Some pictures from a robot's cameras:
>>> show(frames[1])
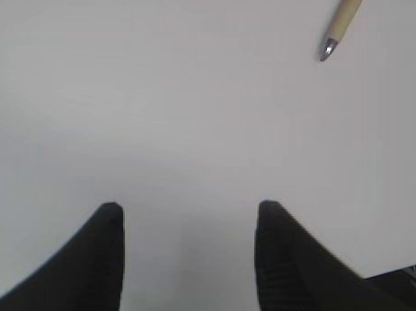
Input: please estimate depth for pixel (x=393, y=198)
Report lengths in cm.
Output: approx. 33.6 cm
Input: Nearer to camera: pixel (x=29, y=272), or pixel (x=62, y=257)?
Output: pixel (x=62, y=257)
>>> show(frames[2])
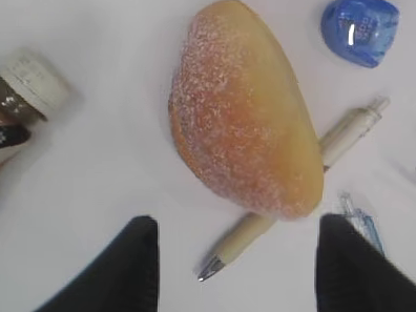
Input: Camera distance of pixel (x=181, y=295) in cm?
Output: approx. 28.6 cm
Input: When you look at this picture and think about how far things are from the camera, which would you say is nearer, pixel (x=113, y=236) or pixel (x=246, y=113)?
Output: pixel (x=246, y=113)
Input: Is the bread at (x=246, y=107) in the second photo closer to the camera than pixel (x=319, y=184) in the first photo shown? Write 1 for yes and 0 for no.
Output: 1
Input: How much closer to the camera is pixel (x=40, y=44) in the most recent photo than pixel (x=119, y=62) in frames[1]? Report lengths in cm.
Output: 4.3 cm
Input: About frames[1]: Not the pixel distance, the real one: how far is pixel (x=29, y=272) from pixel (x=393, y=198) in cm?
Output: approx. 25.9 cm
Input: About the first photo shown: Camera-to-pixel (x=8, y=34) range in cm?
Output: approx. 28.8 cm
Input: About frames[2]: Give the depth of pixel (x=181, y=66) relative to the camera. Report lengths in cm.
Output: approx. 23.0 cm
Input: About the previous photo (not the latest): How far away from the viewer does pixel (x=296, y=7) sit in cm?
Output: approx. 32.1 cm
